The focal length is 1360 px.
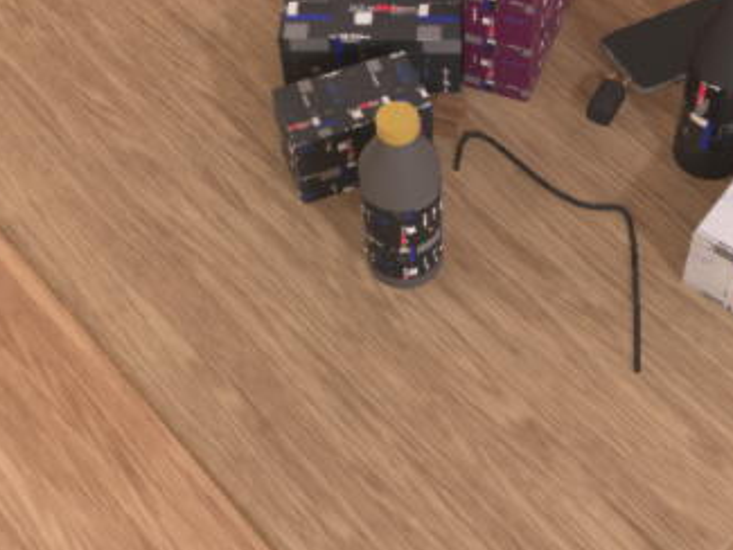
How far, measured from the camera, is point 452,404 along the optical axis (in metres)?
1.023

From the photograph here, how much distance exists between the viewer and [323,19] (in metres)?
1.153

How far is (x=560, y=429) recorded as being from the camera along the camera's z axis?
1.007 metres

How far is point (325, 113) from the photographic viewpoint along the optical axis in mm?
1082

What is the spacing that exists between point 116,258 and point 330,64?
0.248 meters

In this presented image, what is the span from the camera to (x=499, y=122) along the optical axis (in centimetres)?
116.8

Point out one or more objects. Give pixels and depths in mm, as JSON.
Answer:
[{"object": "box", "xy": [341, 120], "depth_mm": 1077}]

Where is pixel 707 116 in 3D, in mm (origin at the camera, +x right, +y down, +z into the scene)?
(269, -125, 1059)

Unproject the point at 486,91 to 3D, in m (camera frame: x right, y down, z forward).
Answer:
(0.106, -0.162, 1.187)

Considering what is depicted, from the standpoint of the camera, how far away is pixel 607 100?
3.759 feet

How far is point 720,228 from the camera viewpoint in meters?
1.009

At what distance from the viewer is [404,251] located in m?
1.036
